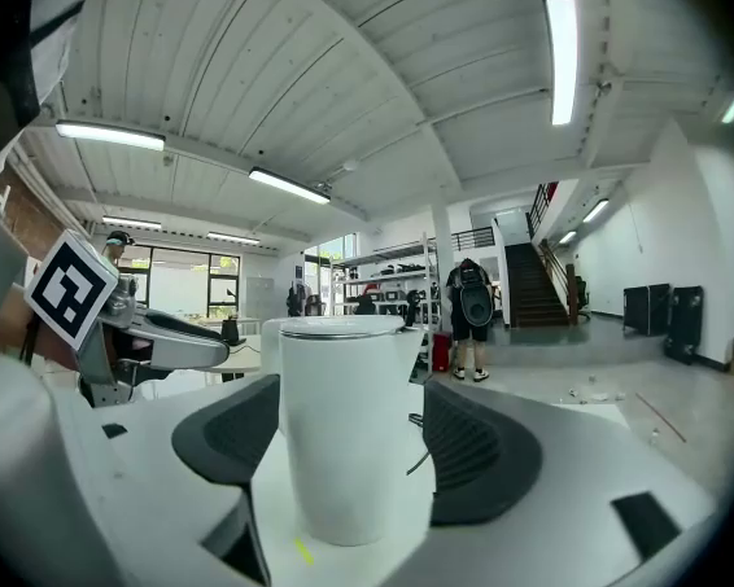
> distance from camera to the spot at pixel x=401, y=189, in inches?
~111.1 in
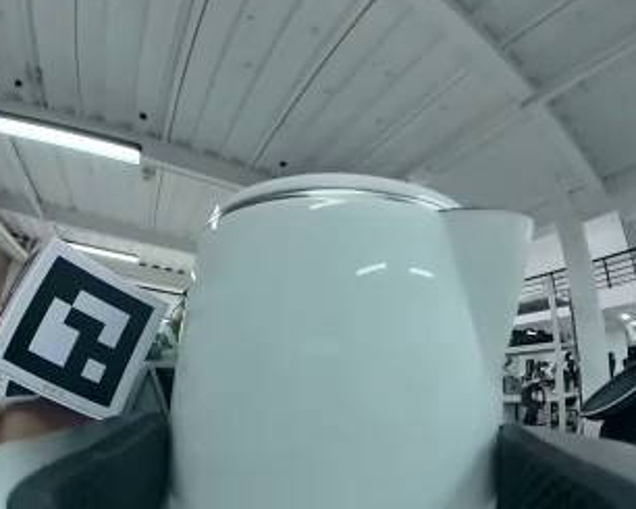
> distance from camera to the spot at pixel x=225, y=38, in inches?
~57.4 in
